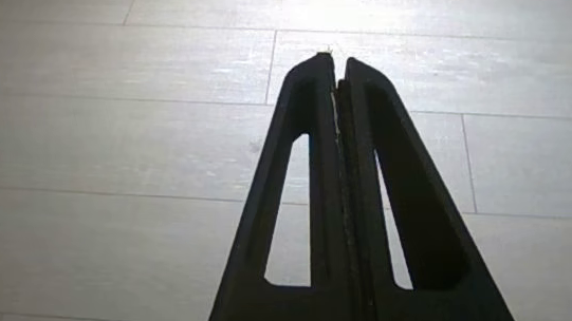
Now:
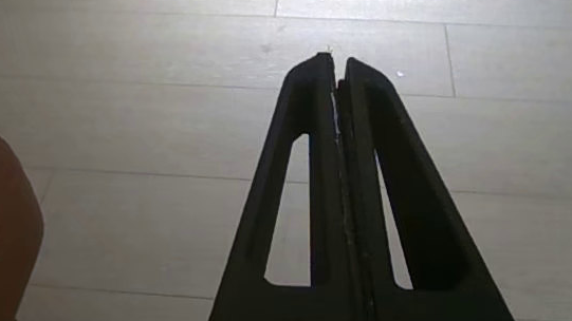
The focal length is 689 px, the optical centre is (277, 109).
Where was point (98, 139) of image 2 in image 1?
[57, 271]
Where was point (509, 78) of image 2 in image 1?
[539, 187]
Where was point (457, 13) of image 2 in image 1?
[475, 100]
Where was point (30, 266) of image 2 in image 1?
out of view
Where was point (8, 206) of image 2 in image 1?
out of view
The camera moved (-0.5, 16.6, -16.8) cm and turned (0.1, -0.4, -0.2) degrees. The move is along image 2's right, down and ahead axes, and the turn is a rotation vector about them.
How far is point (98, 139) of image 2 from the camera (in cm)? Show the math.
Match in image 1: (57, 271)
Lens distortion: small
Without the rotation = (57, 271) rotated by (-0.1, 0.4, 0.2) degrees = (62, 271)
Parallax in y = 271 − 139 = 132 px
Pixels from centre = 271 − 109 = 162 px
Depth = (focal length × move down − pixels from centre × move ahead) / parallax = (689 × 16.6 − 162 × (-16.8)) / 132 = (11437.4 − (-2721.6)) / 132 = 14159 / 132 = 107.3 cm
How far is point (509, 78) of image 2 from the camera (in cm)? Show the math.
Match in image 1: (539, 187)
Lens distortion: small
Without the rotation = (539, 187) rotated by (-0.1, 0.4, 0.2) degrees = (544, 189)
Parallax in y = 189 − 78 = 111 px
Pixels from centre = 189 − 109 = 80 px
Depth = (focal length × move down − pixels from centre × move ahead) / parallax = (689 × 16.6 − 80 × (-16.8)) / 111 = (11437.4 − (-1344)) / 111 = 12781.4 / 111 = 115.1 cm
